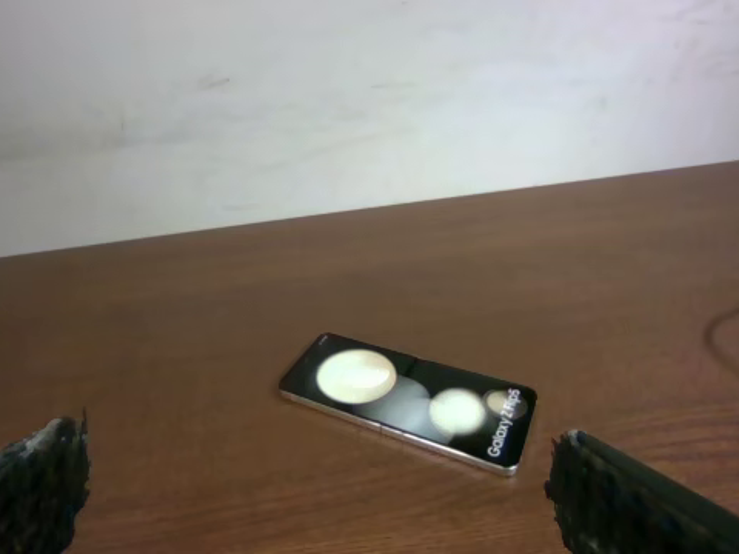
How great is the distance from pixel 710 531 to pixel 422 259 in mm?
452

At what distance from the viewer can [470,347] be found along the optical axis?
1.282ft

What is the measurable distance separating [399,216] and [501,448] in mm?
357

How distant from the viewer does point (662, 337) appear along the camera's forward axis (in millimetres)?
389

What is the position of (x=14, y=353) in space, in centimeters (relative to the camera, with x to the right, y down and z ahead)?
(-31.0, 6.7, 40.9)

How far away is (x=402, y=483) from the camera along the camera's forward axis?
0.29 m

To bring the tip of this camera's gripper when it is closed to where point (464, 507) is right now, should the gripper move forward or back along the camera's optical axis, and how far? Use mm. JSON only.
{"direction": "forward", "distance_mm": 178}

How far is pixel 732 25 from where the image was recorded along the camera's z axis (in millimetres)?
604

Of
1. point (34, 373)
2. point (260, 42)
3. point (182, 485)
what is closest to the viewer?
point (182, 485)

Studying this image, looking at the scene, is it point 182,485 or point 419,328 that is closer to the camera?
point 182,485

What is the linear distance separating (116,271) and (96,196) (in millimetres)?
104

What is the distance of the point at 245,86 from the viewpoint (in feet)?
1.76

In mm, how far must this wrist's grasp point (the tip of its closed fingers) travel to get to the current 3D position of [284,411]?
257

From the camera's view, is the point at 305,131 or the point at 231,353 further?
the point at 305,131

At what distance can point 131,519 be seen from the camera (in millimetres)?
271

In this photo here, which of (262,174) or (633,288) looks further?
(262,174)

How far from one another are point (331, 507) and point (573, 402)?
0.561 feet

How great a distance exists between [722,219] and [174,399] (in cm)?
56.9

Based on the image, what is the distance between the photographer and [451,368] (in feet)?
1.18

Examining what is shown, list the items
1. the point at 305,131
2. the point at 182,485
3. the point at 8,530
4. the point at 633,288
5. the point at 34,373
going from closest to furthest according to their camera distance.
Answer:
the point at 8,530 < the point at 182,485 < the point at 34,373 < the point at 633,288 < the point at 305,131

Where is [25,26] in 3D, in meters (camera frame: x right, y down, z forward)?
(-0.344, -0.251, 0.469)

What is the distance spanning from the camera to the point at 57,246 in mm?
582

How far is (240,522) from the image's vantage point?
0.27 m

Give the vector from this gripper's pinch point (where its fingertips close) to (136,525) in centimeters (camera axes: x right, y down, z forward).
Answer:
(-12.2, 10.5, 17.3)

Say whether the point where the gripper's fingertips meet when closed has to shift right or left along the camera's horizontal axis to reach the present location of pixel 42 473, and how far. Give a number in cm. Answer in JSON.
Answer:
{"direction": "left", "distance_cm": 4.4}

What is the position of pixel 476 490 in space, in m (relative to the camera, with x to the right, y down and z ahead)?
(0.059, 0.118, 0.282)

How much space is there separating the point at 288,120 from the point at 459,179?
0.22 metres
